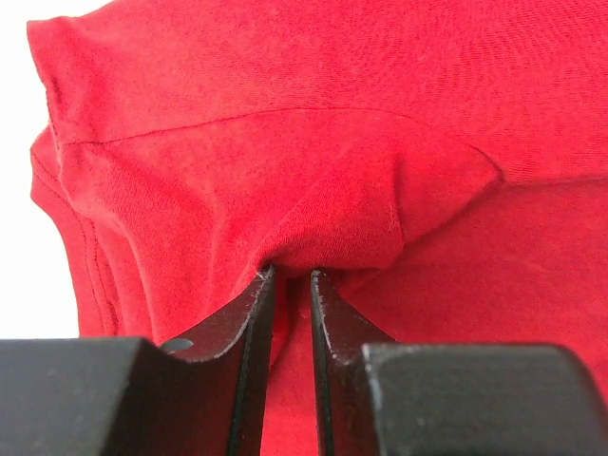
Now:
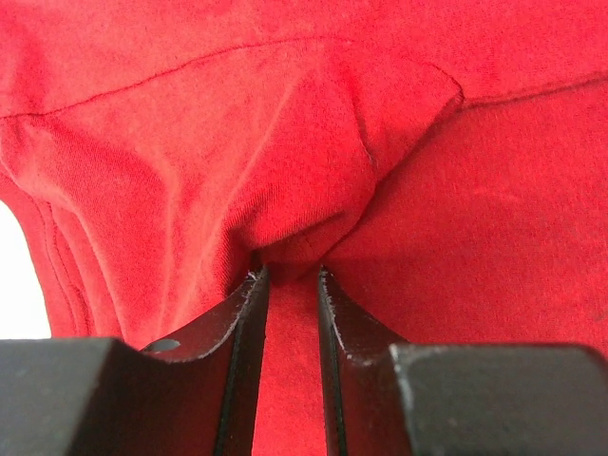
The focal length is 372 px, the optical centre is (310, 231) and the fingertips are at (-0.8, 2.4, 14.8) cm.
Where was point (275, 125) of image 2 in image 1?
[321, 179]
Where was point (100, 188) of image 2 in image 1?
[151, 216]
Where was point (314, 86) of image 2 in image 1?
[362, 151]
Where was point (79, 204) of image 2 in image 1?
[131, 229]
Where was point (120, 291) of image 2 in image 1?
[159, 312]
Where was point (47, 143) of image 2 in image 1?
[105, 171]
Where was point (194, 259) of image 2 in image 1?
[232, 287]
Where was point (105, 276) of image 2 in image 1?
[147, 297]
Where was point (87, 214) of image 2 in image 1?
[138, 239]
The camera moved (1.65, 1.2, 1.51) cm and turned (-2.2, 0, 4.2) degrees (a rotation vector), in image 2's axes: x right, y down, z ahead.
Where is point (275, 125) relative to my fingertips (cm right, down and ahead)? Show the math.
Match in image 1: (321, 179)
Lens distortion: small
Corrected for the turn = (321, 179) rotated by (2.2, 0, -4.2) degrees = (317, 164)
Shift in x = 317 - 275 = 42 px
Pixels from centre = 317 - 310 = 7 px
Depth = (focal length × move right - pixels from centre × move ahead) / shift = (372 × 1.65 - 7 × 1.51) / 42 = (613.8 - 10.57) / 42 = 603.23 / 42 = 14.4 cm
Right of the camera = (x - centre x) × depth / focal length = (275 - 310) × 14.4 / 372 = -1.4 cm
Down from the camera = (y - centre y) × depth / focal length = (125 - 231) × 14.4 / 372 = -4.1 cm
Offset = (right, down, depth) - fingertips = (-1.4, -4.1, 14.4) - (-0.8, 2.4, 14.8) = (-0.6, -6.5, -0.4) cm
Between the fingers? no
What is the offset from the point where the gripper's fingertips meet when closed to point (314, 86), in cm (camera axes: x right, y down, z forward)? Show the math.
Match in image 1: (362, 151)
Lens distortion: small
Corrected for the turn = (362, 151) rotated by (2.2, 0, -4.2) degrees = (356, 132)
Shift in y = 132 - 86 = 46 px
Pixels from centre = 132 - 231 = -99 px
Depth = (focal length × move down - pixels from centre × move ahead) / shift = (372 × 1.2 - (-99) × 1.51) / 46 = (446.4 - (-149.49)) / 46 = 595.89 / 46 = 13.0 cm
Right of the camera = (x - centre x) × depth / focal length = (314 - 310) × 13.0 / 372 = 0.1 cm
Down from the camera = (y - centre y) × depth / focal length = (86 - 231) × 13.0 / 372 = -5.1 cm
Offset = (right, down, depth) - fingertips = (0.1, -5.1, 13.0) - (-0.8, 2.4, 14.8) = (0.9, -7.5, -1.8) cm
Between the fingers? no
